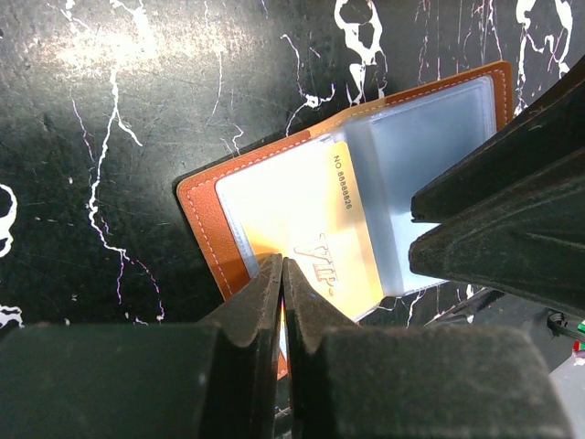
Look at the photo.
Where along the depth axis is point (402, 267), counting from the camera? Give it in cm. Format: JSON

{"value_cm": 18.0}

Is point (230, 325) in front of point (16, 170), as seen from the camera? Format: JSON

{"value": true}

What is the distance between point (260, 165) and point (66, 199), measured point to point? Give it in cm. Format: JSON

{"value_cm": 6.7}

Would you say point (432, 259) or point (354, 196) is farther from the camera? Format: JSON

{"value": "point (354, 196)"}

